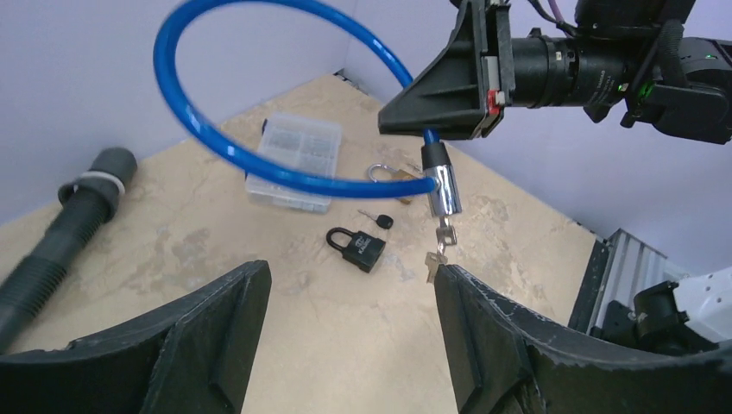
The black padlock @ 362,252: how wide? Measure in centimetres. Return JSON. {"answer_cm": 5.1}
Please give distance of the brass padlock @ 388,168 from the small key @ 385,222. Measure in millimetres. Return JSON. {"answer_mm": 138}
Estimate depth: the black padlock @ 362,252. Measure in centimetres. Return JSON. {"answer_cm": 55.9}
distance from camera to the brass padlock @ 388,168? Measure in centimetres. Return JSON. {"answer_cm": 72.8}
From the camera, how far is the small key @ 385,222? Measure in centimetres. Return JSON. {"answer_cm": 63.4}
